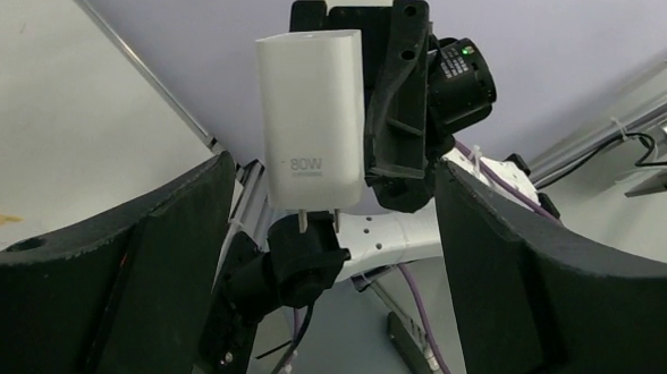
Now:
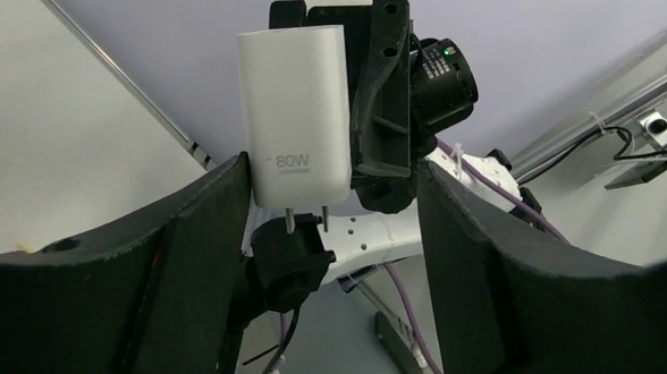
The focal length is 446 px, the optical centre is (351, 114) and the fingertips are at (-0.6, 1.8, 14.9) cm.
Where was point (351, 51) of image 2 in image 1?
[368, 53]
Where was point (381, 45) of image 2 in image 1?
[399, 48]
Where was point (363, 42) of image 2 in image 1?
[381, 44]
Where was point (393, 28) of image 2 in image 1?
[411, 31]
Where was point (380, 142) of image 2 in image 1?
[395, 143]
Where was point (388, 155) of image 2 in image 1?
[402, 157]
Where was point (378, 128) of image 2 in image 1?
[393, 130]
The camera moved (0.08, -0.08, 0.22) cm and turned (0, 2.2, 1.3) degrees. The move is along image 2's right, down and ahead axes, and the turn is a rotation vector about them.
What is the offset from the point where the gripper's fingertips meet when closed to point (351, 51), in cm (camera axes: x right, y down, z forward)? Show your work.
Same point in image 1: (368, 53)
Lens distortion: small
With the camera's turn undone = (368, 53) rotated by (0, -2.2, -1.3) degrees = (349, 53)
Parallax in x = 349 − 351 = -2 px, too small to triangulate
Estimated depth ≈ 25.9 cm
Right of the camera = (x − centre x) × depth / focal length = (351 − 351) × 25.9 / 446 = 0.0 cm
Down from the camera = (y − centre y) × depth / focal length = (51 − 114) × 25.9 / 446 = -3.7 cm
From the fingertips = (right, down, depth) − fingertips = (0.0, -3.7, 25.9) − (-0.6, 1.8, 14.9) = (0.6, -5.5, 11.0) cm
Between the fingers? no
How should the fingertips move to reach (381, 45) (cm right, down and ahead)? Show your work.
Same point in image 1: (399, 48)
Lens distortion: small
With the camera's turn undone = (399, 48) rotated by (0, -2.2, -1.3) degrees = (380, 47)
Parallax in y = 47 − 45 = 2 px, too small to triangulate
Estimated depth ≈ 23.8 cm
Right of the camera = (x − centre x) × depth / focal length = (381 − 351) × 23.8 / 446 = 1.6 cm
Down from the camera = (y − centre y) × depth / focal length = (45 − 114) × 23.8 / 446 = -3.7 cm
From the fingertips = (right, down, depth) − fingertips = (1.6, -3.7, 23.8) − (-0.6, 1.8, 14.9) = (2.2, -5.5, 8.9) cm
Between the fingers? no
